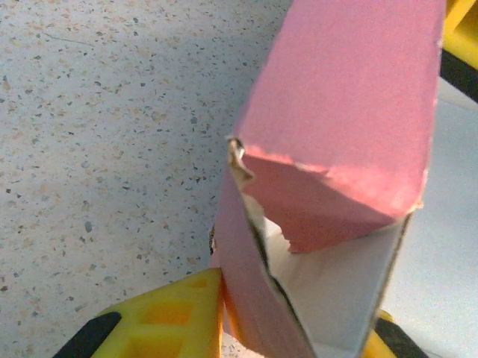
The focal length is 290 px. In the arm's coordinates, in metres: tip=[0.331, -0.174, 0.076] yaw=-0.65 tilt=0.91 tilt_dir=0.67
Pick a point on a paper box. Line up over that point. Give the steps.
Paper box: at (332, 132)
Where the gripper would land: (206, 291)
Error right in the picture ≈ -0.002 m
Error up in the picture ≈ 0.022 m
Picture right, in the arm's axes = (cos(yaw), sin(yaw)) = (cos(-0.65), sin(-0.65)) = (0.796, -0.605)
Picture up, in the arm's axes = (-sin(yaw), cos(yaw)) = (0.605, 0.796)
Move = error right · picture right + error up · picture up = -0.002 · (0.796, -0.605) + 0.022 · (0.605, 0.796) = (0.012, 0.019) m
Goal = tip + move = (0.331, -0.174) + (0.012, 0.019) = (0.343, -0.155) m
Distance to move = √(0.012² + 0.019²) = 0.022 m
Lined up before moving (within 0.02 m)? 0.022 ≥ 0.02, so no
